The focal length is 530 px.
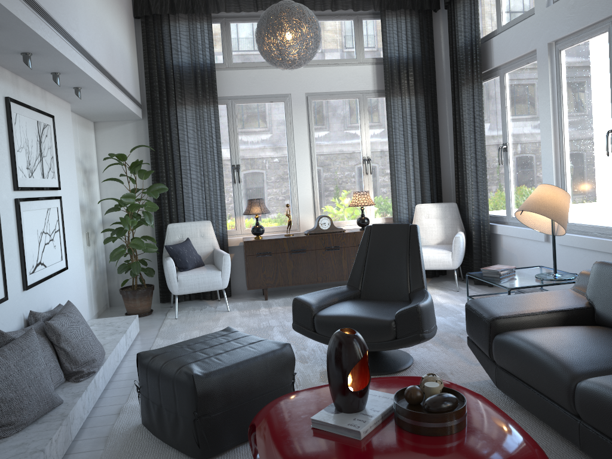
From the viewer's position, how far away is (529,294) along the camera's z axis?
2925 mm

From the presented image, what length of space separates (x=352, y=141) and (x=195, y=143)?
5.52 feet

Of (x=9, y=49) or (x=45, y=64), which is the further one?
(x=45, y=64)

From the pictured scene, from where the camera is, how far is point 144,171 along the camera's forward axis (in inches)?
189

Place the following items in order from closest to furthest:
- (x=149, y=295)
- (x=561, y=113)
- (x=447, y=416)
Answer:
(x=447, y=416) → (x=561, y=113) → (x=149, y=295)

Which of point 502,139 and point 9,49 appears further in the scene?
point 502,139

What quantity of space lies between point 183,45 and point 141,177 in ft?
4.95

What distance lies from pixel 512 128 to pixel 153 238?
350cm

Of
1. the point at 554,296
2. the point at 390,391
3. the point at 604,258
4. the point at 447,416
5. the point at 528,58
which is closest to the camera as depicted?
the point at 447,416

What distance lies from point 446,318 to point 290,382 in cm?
198

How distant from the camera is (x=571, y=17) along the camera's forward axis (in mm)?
3824

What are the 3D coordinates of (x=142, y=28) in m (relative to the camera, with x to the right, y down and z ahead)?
(-1.63, -1.79, 5.27)

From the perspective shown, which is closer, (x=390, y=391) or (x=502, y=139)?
(x=390, y=391)

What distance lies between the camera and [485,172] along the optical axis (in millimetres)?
5051

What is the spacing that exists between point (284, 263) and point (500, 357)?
9.52 ft

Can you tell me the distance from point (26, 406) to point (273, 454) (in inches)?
50.4

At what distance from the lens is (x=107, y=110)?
15.4 ft

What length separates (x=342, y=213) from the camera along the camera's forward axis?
579cm

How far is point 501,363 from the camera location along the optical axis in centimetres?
254

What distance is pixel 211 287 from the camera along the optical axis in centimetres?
481

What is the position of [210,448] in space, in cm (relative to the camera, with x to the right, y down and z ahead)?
(-40, 101, 222)

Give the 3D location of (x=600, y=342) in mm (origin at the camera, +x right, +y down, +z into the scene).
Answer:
(1267, 579, 2280)

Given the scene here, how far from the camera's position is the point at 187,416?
2.23 m
